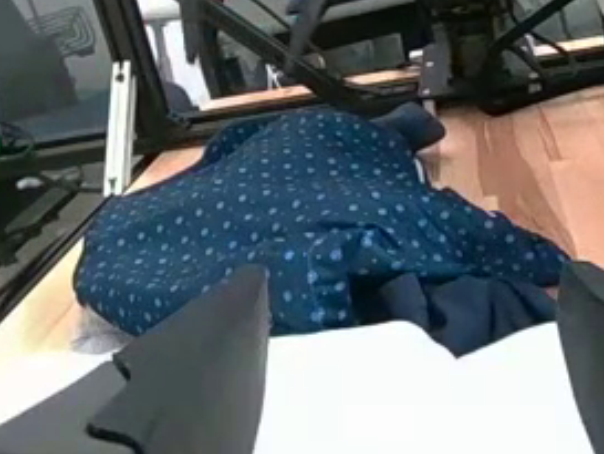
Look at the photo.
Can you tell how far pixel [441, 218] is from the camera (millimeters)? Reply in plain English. Pixel [441, 218] lies at roughly 373 millimetres from the camera.
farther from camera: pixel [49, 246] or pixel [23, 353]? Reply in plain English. Given pixel [49, 246] and pixel [23, 353], the farther one from the lens is pixel [49, 246].
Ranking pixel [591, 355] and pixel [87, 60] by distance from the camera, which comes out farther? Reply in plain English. Of the pair pixel [591, 355] and pixel [87, 60], the one farther out is pixel [87, 60].
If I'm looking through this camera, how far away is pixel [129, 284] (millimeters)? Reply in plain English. Pixel [129, 284] lies at roughly 397 millimetres from the camera.
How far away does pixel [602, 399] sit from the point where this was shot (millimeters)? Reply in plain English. Relative to the camera, pixel [602, 399] sits at a depth of 90 millimetres.
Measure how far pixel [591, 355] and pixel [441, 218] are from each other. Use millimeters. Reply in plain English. The distance separating pixel [591, 355] and pixel [441, 218] is roughly 284 millimetres.
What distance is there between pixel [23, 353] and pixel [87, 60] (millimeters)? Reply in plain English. In the real scene, pixel [23, 353] and pixel [87, 60] are separated by 2316 millimetres, point to point.
